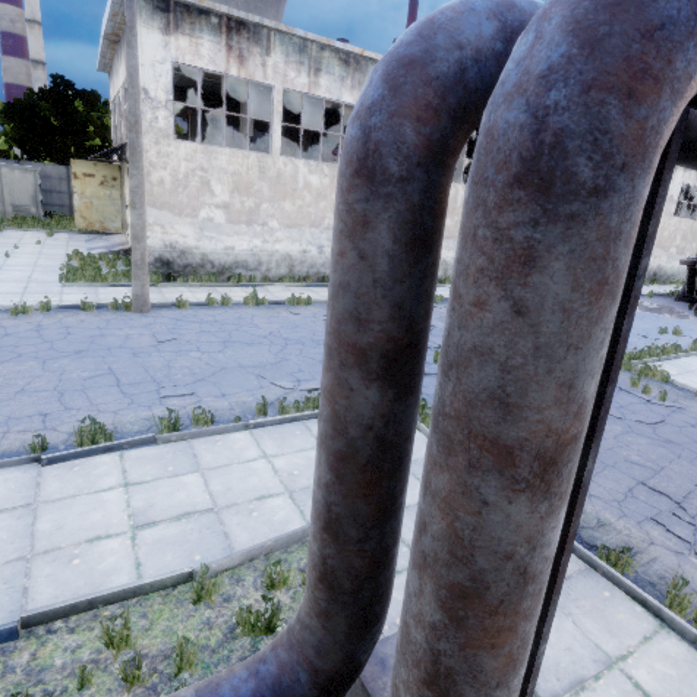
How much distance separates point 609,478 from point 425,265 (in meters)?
7.56

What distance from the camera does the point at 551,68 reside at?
4.15ft

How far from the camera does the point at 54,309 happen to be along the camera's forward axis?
1472 cm

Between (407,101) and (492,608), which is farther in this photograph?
(407,101)

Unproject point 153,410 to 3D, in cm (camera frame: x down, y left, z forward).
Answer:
(114, 358, 918)

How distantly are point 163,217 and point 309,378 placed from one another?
36.7 ft

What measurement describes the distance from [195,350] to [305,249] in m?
10.5

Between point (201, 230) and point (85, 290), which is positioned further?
point (201, 230)

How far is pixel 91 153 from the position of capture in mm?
37013

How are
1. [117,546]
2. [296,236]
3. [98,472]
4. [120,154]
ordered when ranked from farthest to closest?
[120,154] → [296,236] → [98,472] → [117,546]

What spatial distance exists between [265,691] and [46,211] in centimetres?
4085

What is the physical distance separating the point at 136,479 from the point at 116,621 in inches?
96.7

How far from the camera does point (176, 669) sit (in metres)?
4.37

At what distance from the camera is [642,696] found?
4337mm

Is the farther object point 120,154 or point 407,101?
point 120,154

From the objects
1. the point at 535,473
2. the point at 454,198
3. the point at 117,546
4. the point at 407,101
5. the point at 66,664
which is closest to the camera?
the point at 535,473

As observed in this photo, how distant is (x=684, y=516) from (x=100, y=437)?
929cm

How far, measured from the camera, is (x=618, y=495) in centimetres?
745

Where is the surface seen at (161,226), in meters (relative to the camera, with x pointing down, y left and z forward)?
(-4.73, 7.07, 18.72)

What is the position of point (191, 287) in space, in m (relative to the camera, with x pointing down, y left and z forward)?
(-2.42, 6.08, 19.09)

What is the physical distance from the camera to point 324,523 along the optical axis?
9.25 ft

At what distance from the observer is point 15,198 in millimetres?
32290

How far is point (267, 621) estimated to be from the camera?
4.82 meters
